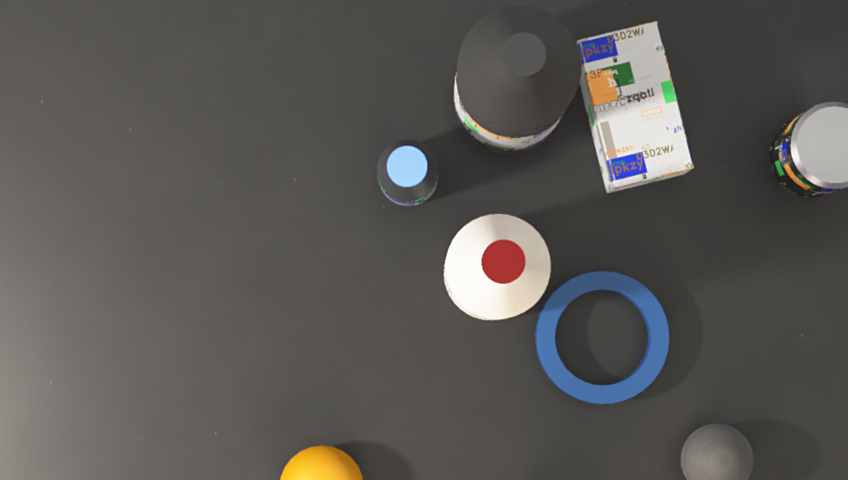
Question: Find the distance between the box near [632, 107] and the camera. Use feet. A rough figure will do. Just the number.
Answer: 6

Question: Figure out whether the bottle near [497, 267] or point [148, 332] is nearer the camera.
Answer: bottle near [497, 267]

Question: I'd like to know the distance between the bottle near [497, 267] and the box near [632, 107]. Use feet. A rough figure will do. Just the number.
Answer: 1

Question: Could you work out the distance between point [568, 54] and point [619, 258] in feet? A rough figure will do. Just the number.
Answer: 1

Question: What distance is point [671, 144] from the camera at in feet? A rough figure will do. Just the number.
Answer: 6

Question: how far away is point [568, 54] from the camera in this shot
Use feet. A rough figure will do. Just the number.
Answer: 6

Question: what depth is point [717, 470] at
Use feet. A rough figure will do. Just the number.
Answer: 6

